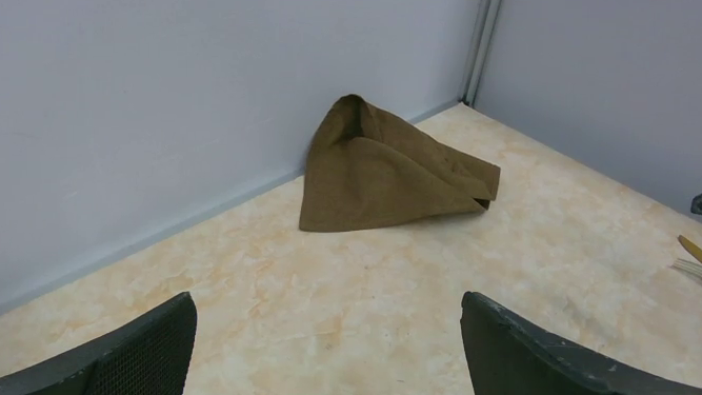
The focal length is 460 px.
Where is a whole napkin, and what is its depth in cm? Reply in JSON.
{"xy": [387, 177], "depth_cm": 63.7}
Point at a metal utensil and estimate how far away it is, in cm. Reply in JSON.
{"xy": [697, 271], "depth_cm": 58.9}
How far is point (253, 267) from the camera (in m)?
0.576
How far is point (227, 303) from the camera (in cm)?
53.5
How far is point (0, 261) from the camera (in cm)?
51.4
